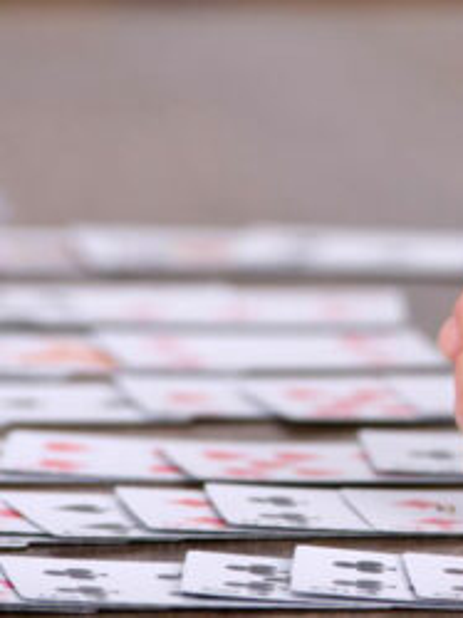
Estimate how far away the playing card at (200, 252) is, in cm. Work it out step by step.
Opposite edges: (74, 248), (300, 249)
Real span ~ 7.8 cm
Apparent span = sqrt((300 - 74)**2 + (249 - 248)**2) = 226 px
Focal length ~ 4650 px
Depth = focal length * real span / apparent span = 4650 * 7.8 / 226 = 160.5 cm
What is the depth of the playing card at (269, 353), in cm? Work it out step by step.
Opposite edges: (109, 353), (436, 349)
Real span ~ 10.0 cm
Apparent span = sqrt((436 - 109)**2 + (353 - 349)**2) = 327 px
Depth = focal length * real span / apparent span = 4650 * 10.0 / 327 = 142.2 cm
